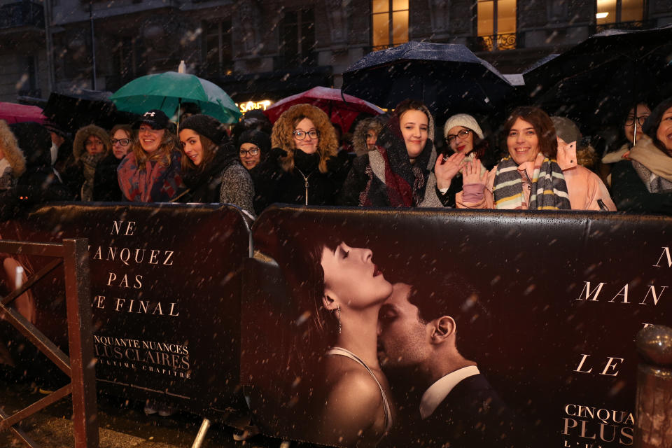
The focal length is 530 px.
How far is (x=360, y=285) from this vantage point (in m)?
2.70

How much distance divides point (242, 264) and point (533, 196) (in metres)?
1.95

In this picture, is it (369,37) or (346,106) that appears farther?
(369,37)

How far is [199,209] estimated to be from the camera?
9.96ft

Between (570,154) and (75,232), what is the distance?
327 cm

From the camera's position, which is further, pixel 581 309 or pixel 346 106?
pixel 346 106

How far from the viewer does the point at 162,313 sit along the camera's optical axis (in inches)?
125

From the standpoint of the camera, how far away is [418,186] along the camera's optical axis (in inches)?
158

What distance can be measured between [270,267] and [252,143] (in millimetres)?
2615

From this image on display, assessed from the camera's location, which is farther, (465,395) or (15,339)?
(15,339)

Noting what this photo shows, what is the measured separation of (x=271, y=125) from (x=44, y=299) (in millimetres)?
5294

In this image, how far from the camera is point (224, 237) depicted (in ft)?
9.71

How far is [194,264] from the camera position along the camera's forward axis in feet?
10.0

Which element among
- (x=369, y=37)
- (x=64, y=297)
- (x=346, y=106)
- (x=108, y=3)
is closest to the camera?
(x=64, y=297)

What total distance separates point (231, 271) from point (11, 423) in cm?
142

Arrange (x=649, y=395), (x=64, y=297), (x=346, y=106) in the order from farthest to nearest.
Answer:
(x=346, y=106), (x=64, y=297), (x=649, y=395)

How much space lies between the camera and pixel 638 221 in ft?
7.48

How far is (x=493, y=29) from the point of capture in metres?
17.6

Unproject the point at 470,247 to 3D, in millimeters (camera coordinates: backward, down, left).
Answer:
(-2512, 112, -639)

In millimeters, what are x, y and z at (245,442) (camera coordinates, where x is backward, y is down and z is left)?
(-3457, 1435, 595)

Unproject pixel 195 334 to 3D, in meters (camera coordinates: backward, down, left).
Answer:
(-3.09, 0.65, 0.82)

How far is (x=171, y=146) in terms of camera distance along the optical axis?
4.84 meters

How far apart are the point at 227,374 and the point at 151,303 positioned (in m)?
0.65
